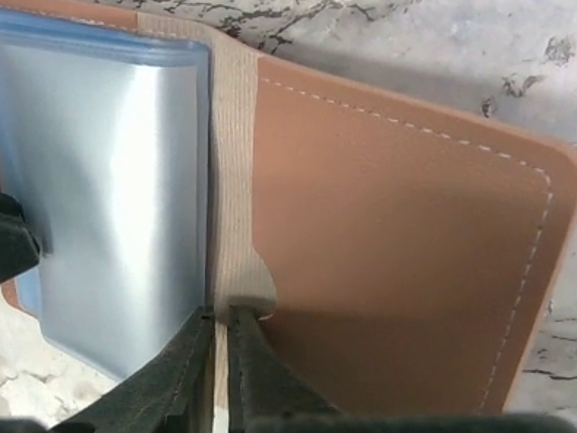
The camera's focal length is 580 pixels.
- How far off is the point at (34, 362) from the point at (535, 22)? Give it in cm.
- 18.9 cm.
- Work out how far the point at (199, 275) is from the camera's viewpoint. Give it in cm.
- 14.5 cm.
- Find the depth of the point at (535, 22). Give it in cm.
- 10.2 cm.
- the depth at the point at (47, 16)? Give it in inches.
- 5.3 in.
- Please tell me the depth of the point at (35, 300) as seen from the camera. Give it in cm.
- 17.6 cm.
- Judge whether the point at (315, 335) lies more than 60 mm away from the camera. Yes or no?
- Yes.
